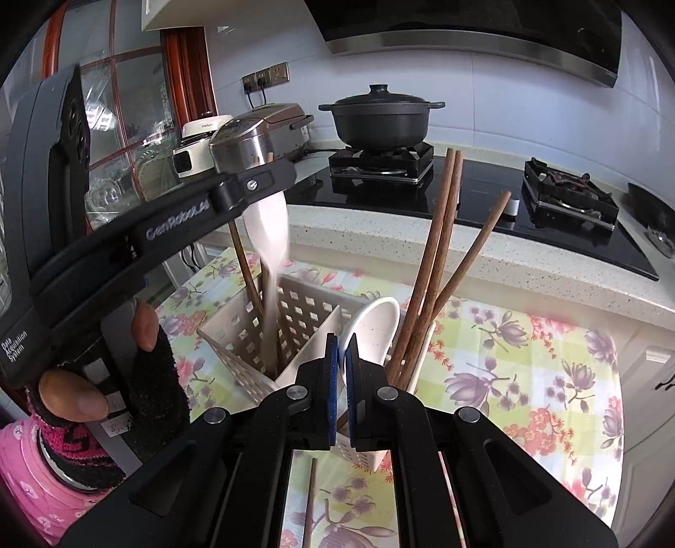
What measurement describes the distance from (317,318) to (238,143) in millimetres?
657

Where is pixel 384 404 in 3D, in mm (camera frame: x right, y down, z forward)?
(14, 39, 74)

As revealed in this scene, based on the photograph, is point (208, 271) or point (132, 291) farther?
point (208, 271)

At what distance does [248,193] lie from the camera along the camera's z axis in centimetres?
12.6

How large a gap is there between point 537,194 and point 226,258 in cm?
68.5

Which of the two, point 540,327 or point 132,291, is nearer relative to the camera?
point 132,291

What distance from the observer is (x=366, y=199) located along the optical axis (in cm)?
46.2

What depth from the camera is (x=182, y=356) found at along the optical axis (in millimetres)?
339

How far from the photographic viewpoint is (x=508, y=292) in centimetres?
31.6

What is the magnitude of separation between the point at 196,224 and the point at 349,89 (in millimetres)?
938

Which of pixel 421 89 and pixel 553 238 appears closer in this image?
pixel 553 238

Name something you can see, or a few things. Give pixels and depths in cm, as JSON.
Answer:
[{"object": "holder", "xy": [262, 333], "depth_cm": 22.3}, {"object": "cloth", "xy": [527, 380], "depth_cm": 24.3}]

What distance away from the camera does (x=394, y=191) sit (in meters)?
0.481

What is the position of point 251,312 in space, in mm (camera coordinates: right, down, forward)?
(-77, 30, 218)

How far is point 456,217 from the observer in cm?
36.9

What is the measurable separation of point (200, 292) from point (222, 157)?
466mm

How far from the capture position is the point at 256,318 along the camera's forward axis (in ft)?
0.729

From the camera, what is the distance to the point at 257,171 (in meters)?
0.128
